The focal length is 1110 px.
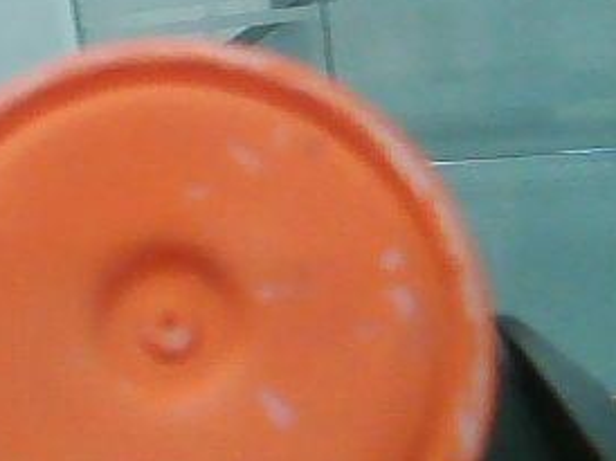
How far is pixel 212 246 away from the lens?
0.086 m

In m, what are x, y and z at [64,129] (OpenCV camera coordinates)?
(-0.019, -0.008, 0.086)

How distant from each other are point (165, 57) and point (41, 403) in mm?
28

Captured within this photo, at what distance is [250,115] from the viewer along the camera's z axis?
8.7 centimetres

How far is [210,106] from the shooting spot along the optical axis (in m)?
0.087

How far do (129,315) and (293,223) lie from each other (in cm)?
1.4

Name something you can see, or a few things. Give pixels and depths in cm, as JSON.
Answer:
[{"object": "orange capacitor", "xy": [171, 342], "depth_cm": 8.5}]

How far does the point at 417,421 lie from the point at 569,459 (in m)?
0.017

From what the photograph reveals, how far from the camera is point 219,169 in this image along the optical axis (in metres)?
0.087

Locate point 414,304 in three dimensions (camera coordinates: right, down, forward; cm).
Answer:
(0.8, 0.5, 8.6)

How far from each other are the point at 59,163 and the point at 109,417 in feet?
0.064

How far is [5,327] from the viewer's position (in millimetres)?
83

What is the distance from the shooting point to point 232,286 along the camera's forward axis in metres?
0.086

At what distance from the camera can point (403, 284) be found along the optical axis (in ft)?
0.283

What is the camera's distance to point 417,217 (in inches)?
3.44
